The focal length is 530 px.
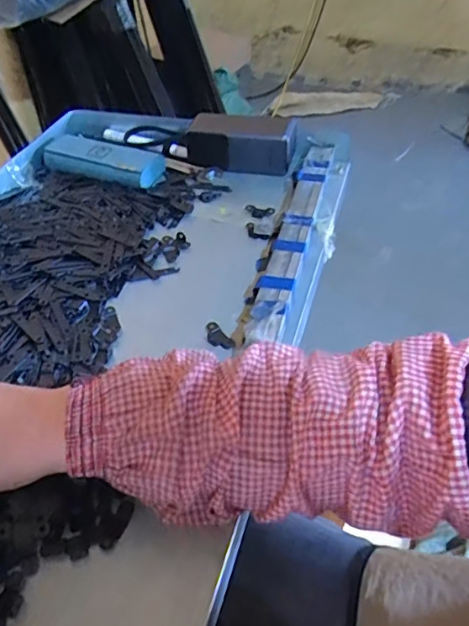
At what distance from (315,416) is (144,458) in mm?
107

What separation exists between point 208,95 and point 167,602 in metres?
1.769

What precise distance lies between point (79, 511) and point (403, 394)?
0.744 ft

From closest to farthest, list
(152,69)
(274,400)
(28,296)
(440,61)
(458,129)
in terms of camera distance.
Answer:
(274,400) < (28,296) < (152,69) < (458,129) < (440,61)

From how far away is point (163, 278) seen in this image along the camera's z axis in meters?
0.530

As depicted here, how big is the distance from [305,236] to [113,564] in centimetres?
34.8

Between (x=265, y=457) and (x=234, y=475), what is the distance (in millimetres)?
22

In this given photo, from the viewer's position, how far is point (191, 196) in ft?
2.071

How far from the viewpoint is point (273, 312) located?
0.463m

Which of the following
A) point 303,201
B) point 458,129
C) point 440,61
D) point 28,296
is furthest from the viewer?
point 440,61

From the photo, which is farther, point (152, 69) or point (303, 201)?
point (152, 69)

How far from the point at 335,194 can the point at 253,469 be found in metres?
0.389

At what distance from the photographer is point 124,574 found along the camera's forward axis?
13.03 inches

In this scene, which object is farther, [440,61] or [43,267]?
[440,61]

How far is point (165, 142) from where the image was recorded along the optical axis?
2.295 feet

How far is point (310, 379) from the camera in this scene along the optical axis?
0.341 metres

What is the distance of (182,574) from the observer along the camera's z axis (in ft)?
1.096

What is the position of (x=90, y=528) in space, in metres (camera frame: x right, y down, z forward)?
(-0.096, 0.143, 0.346)

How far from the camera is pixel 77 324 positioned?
47.6cm

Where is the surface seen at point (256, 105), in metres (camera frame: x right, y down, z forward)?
(0.090, -0.897, 2.311)

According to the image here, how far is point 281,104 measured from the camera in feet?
7.452

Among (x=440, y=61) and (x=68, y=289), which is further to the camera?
(x=440, y=61)

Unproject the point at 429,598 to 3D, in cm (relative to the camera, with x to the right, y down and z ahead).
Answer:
(16.6, 24.7, 48.5)
